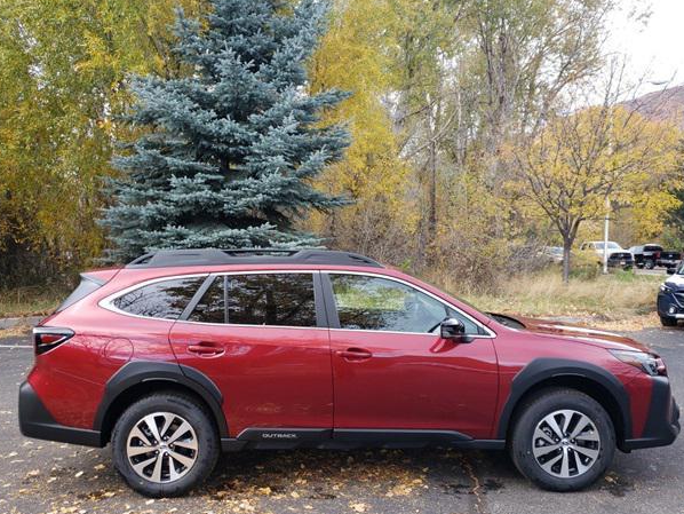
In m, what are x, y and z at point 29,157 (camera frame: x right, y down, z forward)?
(-6.35, -2.02, 11.50)

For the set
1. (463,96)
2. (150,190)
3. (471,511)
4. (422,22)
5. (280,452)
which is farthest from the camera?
(463,96)

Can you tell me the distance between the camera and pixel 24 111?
1125 centimetres

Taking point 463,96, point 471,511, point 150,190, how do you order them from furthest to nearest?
1. point 463,96
2. point 150,190
3. point 471,511

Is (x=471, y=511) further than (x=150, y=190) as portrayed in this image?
No

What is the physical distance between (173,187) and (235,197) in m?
1.18

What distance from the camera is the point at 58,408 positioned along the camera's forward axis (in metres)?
3.85

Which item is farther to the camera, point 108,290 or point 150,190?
point 150,190

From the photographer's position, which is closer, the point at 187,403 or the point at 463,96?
the point at 187,403

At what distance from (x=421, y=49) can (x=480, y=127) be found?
258 inches

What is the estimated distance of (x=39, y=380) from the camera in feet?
12.7

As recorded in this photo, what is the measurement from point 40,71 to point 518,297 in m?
12.1

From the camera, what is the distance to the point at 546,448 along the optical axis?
391 cm

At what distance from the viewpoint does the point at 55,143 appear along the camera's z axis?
12.0 m

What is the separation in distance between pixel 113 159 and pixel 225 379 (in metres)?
7.71

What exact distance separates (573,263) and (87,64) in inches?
722

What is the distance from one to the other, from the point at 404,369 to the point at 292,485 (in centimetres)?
118

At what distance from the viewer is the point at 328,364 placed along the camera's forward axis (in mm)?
3873

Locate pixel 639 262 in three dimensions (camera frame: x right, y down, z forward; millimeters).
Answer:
(18526, 354, 34744)

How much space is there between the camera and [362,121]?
45.0ft

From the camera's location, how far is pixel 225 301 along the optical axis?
4.03 metres

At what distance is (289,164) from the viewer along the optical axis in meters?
10.1

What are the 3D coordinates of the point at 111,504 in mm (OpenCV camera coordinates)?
(-1540, 1651, 3781)
